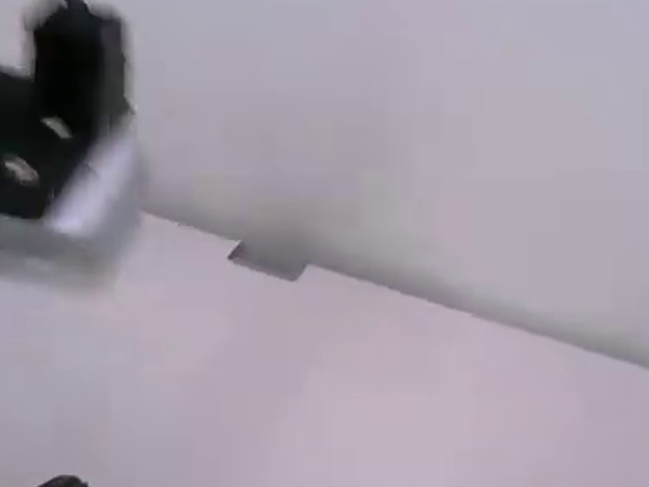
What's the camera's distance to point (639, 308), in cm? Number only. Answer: 53.7
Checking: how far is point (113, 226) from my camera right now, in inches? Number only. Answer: 7.7
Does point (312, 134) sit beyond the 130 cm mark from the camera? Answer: no
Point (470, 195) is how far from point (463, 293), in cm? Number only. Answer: 9.6
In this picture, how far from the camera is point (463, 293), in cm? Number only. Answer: 59.5
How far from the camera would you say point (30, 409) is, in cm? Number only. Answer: 45.0
